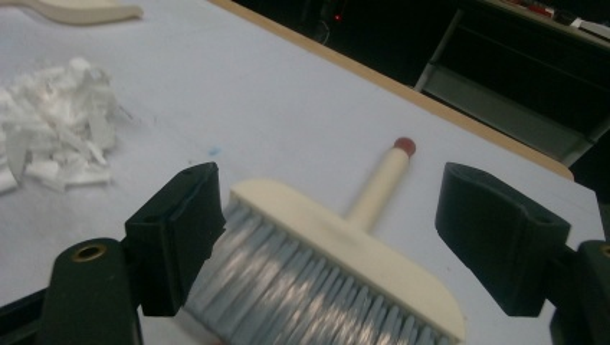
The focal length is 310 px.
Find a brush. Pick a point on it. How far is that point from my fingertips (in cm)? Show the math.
Where the fingertips would meet: pixel (329, 190), depth ≈ 11.2 cm
Brush: pixel (304, 283), depth ≈ 17.8 cm
Ahead = object depth - fingertip depth = 17.8 - 11.2 = 6.6 cm
Right of the fingertips ≈ -0.9 cm
Down from the fingertips ≈ 5.7 cm
Distance = √(ahead² + right² + down²) = √(6.6² + (-0.9)² + 5.7²) = 8.8 cm
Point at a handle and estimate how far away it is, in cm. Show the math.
Pixel: (363, 214)
Opposite edges: (371, 177), (393, 190)
Apparent size = √((393 - 371)² + (190 - 177)²) = 26 px
Actual size ≈ 2.2 cm
Depth = focal length × actual size / apparent size = 310 × 2.2 / 26 = 26.2 cm
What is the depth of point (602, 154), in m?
1.32
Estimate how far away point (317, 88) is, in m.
0.39
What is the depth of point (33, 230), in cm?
17.5
